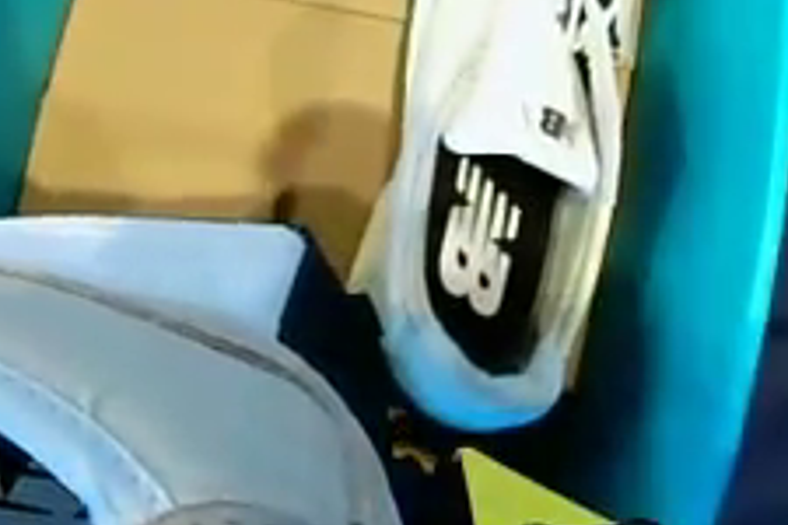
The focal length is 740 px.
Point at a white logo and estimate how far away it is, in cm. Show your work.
Location: (481, 225)
Edge pixels: (467, 303), (491, 183)
Span in pixels = sqrt((491 - 467)**2 + (303 - 183)**2) = 122 px
Physical span ~ 4.9 cm
Distance = focal length * physical span / span in pixels = 740 * 4.9 / 122 = 29.7 cm
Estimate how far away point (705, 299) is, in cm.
23.5
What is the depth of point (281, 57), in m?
0.338
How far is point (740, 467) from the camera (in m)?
0.346
